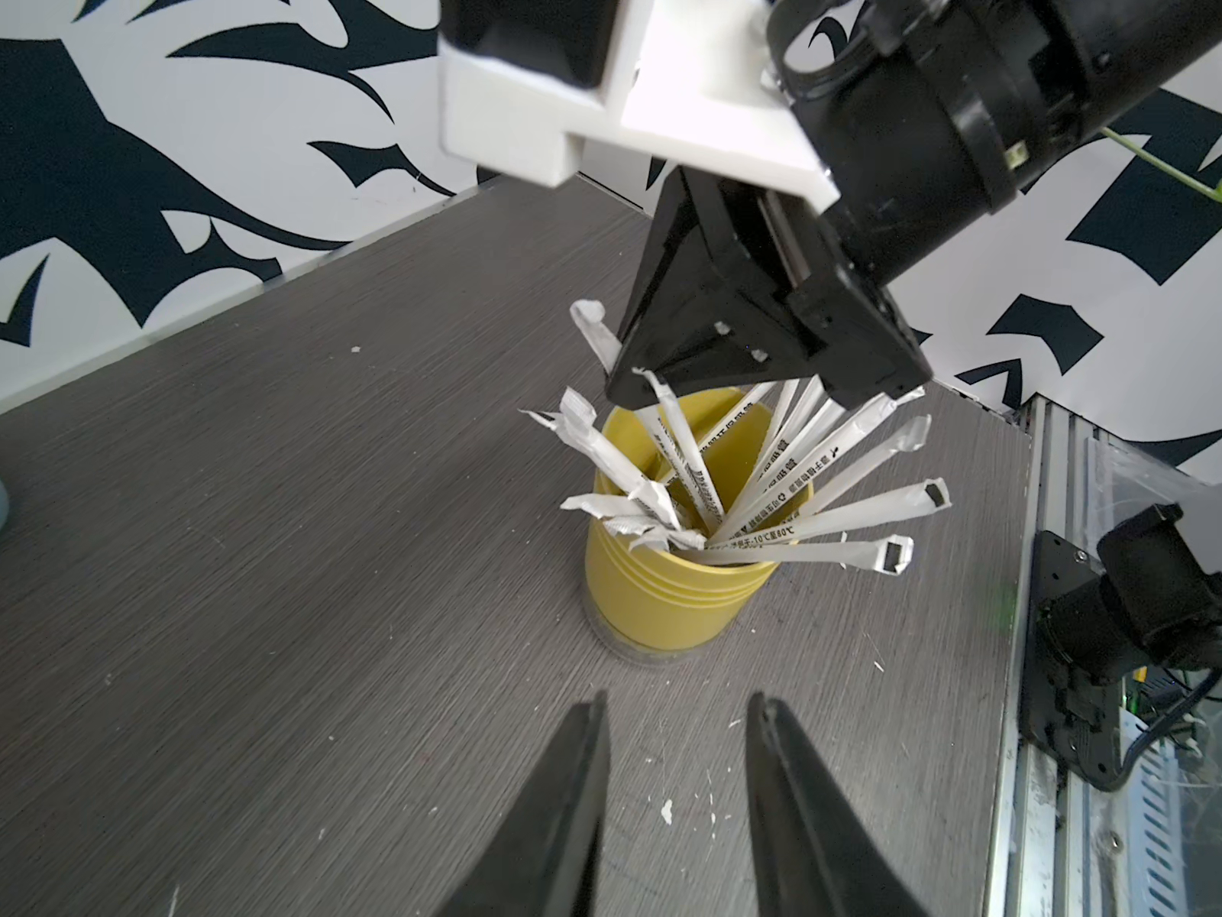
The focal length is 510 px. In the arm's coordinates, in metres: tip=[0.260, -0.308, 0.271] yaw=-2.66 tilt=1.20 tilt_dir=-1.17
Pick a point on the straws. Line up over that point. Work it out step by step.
Straws: at (795, 469)
Where the gripper would land: (579, 855)
Error right in the image ≈ 0.081 m
Error up in the image ≈ 0.136 m
Image right, in the arm's axes = (cos(yaw), sin(yaw)) = (cos(-2.66), sin(-2.66)) = (-0.886, -0.463)
Image up, in the arm's axes = (-sin(yaw), cos(yaw)) = (0.463, -0.886)
Move = error right * image right + error up * image up = 0.081 * (-0.886, -0.463) + 0.136 * (0.463, -0.886) = (-0.009, -0.158) m
Target = tip + move = (0.260, -0.308) + (-0.009, -0.158) = (0.251, -0.466) m
Distance to move = sqrt((-0.009)^2 + (-0.158)^2) = 0.158 m
Lined up before moving (within 0.02 m)? 0.158 >= 0.02, so no
